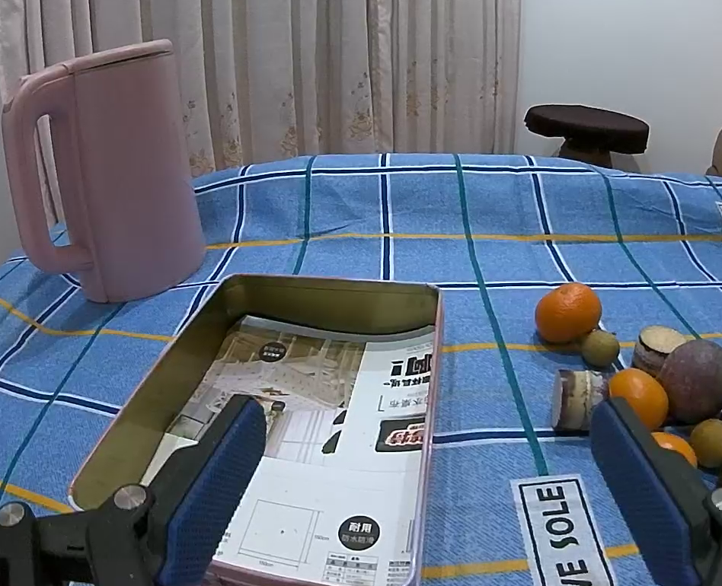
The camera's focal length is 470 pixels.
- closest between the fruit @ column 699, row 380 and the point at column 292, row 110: the fruit @ column 699, row 380
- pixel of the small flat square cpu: not in the image
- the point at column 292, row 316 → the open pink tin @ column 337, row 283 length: 0.05 m
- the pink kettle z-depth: 0.34 m
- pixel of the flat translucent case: not in the image
